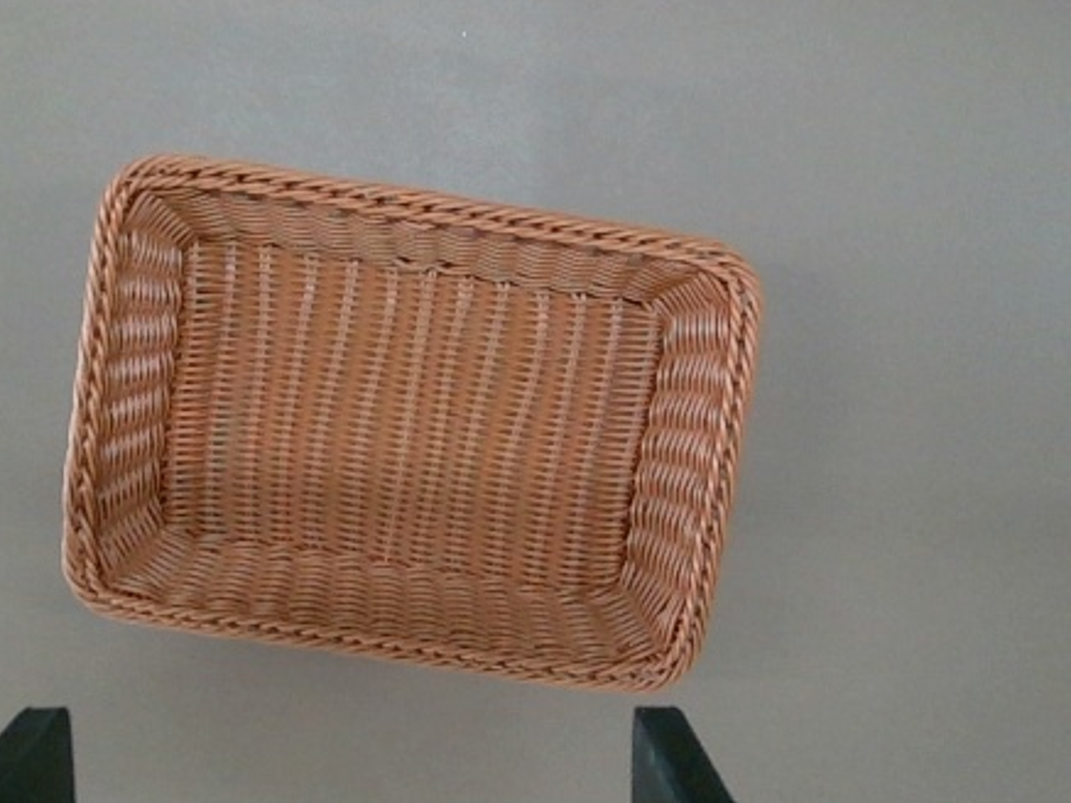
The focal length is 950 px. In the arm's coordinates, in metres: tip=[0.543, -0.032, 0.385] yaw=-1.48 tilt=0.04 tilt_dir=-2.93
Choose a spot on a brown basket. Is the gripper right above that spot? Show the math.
Brown basket: pixel (393, 422)
Going straight down, the gripper lands at: (394, 389)
Offset right in the picture ≈ -0.001 m
Offset up in the picture ≈ -0.020 m
Picture right, in the arm's axes = (cos(yaw), sin(yaw)) = (cos(-1.48), sin(-1.48)) = (0.091, -0.996)
Picture up, in the arm's axes = (-sin(yaw), cos(yaw)) = (0.996, 0.091)
Move = offset right · picture right + offset up · picture up = -0.001 · (0.091, -0.996) + (-0.020) · (0.996, 0.091) = (-0.020, -0.001) m
Goal = tip + move = (0.543, -0.032) + (-0.020, -0.001) = (0.523, -0.033) m
Length of the move = √((-0.020)² + (-0.001)²) = 0.02002 m
Lined up (within 0.02 m)? 0.02002 ≥ 0.02, so no
